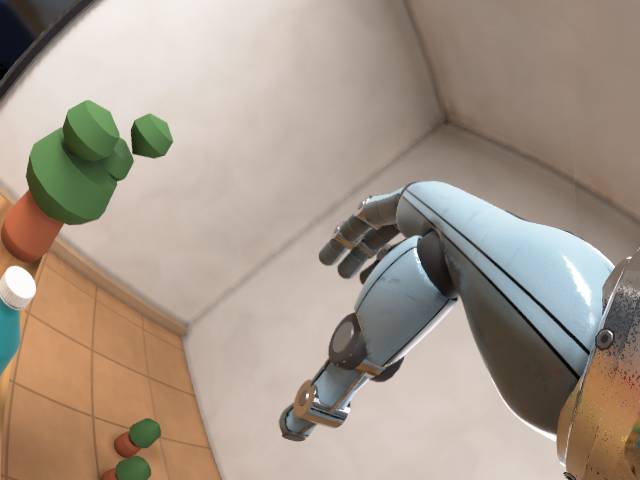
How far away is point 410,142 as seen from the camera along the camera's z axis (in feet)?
7.738

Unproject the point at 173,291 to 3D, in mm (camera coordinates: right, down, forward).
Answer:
(-1023, 360, 2110)

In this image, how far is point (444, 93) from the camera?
214.8 centimetres

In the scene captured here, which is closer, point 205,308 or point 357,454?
point 357,454

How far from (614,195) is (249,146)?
7.010 feet

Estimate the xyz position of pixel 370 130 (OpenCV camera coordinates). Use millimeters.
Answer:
(347, -752, 2144)

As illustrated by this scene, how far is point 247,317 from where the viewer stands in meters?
2.107

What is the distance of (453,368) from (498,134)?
1.570 m

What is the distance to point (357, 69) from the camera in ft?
6.067

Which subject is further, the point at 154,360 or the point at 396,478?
the point at 154,360

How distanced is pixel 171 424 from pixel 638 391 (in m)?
1.966

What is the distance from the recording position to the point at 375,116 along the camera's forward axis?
82.63 inches

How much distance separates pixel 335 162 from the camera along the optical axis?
2162 mm

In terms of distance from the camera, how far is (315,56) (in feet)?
5.555

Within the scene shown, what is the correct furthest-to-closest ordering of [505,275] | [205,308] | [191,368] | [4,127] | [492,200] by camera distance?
[205,308] > [191,368] > [492,200] > [4,127] > [505,275]

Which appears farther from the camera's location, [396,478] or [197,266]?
[197,266]

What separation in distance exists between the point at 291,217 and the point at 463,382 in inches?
59.34

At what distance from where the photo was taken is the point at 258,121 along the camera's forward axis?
1771mm

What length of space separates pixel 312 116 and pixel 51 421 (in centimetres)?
207.5

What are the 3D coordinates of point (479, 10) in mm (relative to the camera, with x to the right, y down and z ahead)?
(849, -1221, 1295)

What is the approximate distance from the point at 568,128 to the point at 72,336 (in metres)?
2.807

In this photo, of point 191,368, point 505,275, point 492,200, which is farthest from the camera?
point 191,368

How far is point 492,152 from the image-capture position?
1.975 m
